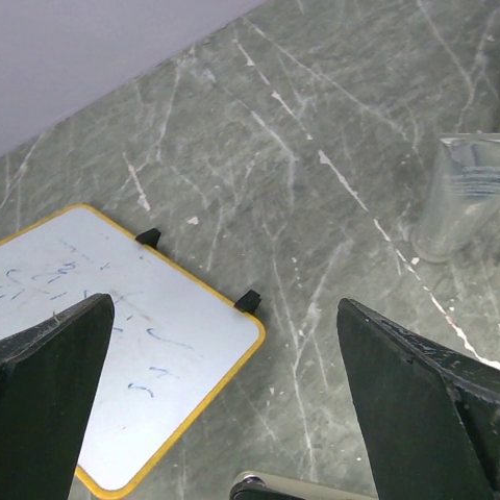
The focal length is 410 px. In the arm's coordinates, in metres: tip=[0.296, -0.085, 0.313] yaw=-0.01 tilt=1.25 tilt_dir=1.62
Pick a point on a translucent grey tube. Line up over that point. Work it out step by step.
Translucent grey tube: at (481, 169)
Where the gripper would land: (292, 375)
Offset right in the image ≈ 0.151 m
Offset up in the image ≈ 0.120 m
Image right, in the arm's axes = (cos(yaw), sin(yaw)) = (cos(-0.01), sin(-0.01)) = (1.000, -0.010)
Image up, in the arm's axes = (-sin(yaw), cos(yaw)) = (0.010, 1.000)
Move = offset right × image right + offset up × image up = 0.151 × (1.000, -0.010) + 0.120 × (0.010, 1.000) = (0.152, 0.118) m
Goal = tip + move = (0.296, -0.085) + (0.152, 0.118) = (0.448, 0.033) m
Distance to move = √(0.152² + 0.118²) = 0.192 m
Lined up already (within 0.02 m)? 0.192 ≥ 0.02, so no
